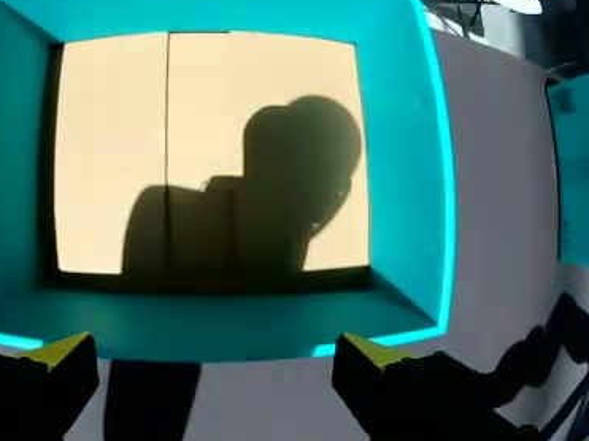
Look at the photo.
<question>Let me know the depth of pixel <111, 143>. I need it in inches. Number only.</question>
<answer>11.6</answer>
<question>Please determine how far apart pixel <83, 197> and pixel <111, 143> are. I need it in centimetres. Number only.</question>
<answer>6.3</answer>
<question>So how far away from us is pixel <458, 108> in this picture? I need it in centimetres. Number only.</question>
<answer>39.8</answer>
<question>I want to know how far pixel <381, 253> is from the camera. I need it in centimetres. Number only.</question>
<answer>33.7</answer>
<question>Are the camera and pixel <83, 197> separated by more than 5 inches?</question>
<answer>Yes</answer>
